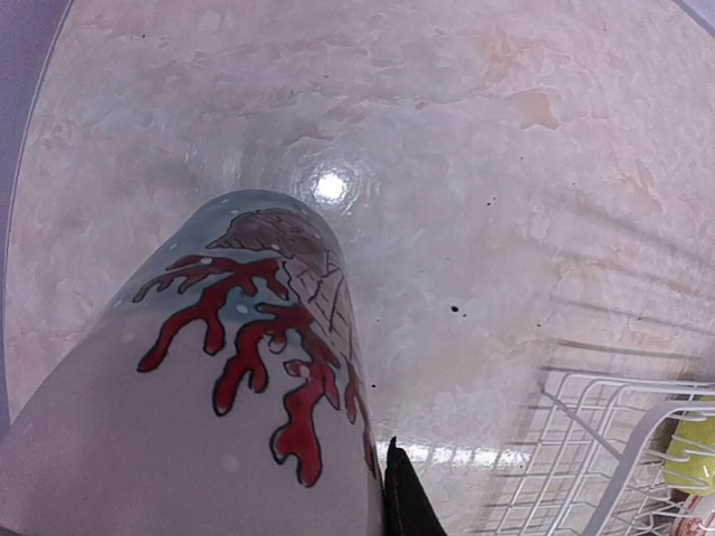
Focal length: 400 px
Tell me the depth offset from pixel (60, 168) to pixel (654, 82). [centimetres]
by 3.8 cm

Range to pixel (517, 171), in centimetres?
It's about 23.2 cm away.

Give the depth of pixel (279, 340) relative to the camera. [centimetres]
Looks like 7.4 cm.

